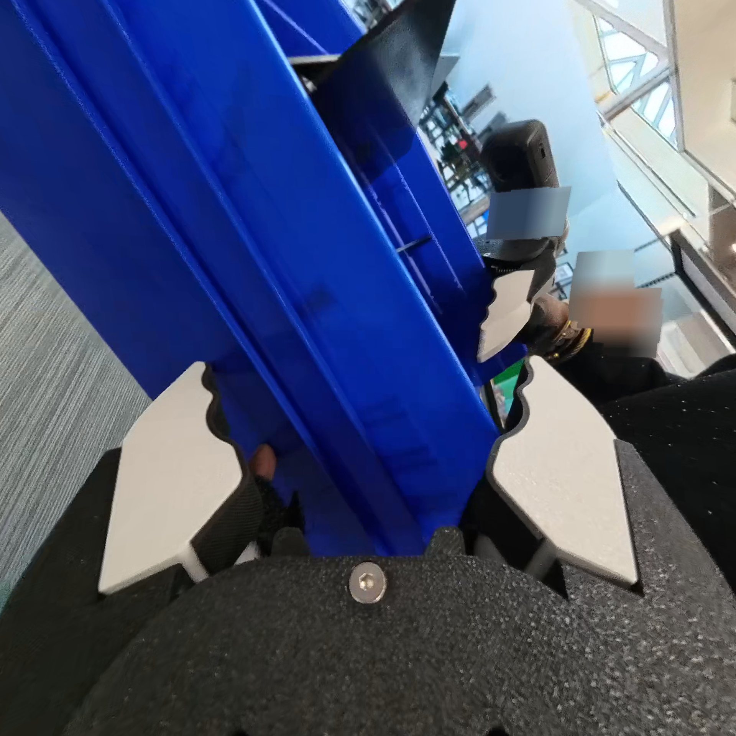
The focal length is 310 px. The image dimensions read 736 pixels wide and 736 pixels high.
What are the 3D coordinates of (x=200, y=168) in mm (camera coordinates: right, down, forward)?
(-51, -61, 94)

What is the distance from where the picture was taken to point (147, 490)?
0.069m

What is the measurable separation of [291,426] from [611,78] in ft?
20.293

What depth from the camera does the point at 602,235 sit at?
145.42 inches

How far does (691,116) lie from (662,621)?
16.197 feet

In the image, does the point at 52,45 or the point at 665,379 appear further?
the point at 665,379

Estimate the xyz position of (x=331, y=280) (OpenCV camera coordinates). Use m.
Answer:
(-0.012, -0.028, 0.098)

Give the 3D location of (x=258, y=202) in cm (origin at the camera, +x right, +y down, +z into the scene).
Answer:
(-3.4, -5.1, 9.5)

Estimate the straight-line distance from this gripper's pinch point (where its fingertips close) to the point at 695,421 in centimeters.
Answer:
27.0

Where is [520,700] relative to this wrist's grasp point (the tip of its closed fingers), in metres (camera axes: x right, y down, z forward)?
(0.019, 0.050, -0.106)

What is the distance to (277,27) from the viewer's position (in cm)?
16.6

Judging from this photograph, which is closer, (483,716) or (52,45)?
(483,716)

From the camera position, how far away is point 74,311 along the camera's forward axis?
36.96 inches

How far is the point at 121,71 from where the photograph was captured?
0.296 ft

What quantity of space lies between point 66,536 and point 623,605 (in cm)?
10.2

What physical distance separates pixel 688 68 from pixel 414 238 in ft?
14.540

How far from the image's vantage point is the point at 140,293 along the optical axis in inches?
4.93

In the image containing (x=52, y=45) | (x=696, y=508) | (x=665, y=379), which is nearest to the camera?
(x=52, y=45)

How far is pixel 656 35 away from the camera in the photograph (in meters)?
2.955

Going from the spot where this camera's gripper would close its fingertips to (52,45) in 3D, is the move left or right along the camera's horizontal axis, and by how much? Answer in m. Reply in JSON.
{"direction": "left", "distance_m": 0.094}

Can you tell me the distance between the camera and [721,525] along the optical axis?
183 mm

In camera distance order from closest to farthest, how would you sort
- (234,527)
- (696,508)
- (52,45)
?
(234,527) < (52,45) < (696,508)

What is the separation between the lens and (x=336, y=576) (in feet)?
0.166

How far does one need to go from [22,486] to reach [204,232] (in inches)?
41.05

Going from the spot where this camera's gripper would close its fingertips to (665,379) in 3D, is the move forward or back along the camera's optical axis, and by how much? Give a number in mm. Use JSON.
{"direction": "forward", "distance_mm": 222}

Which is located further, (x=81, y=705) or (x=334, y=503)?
(x=334, y=503)
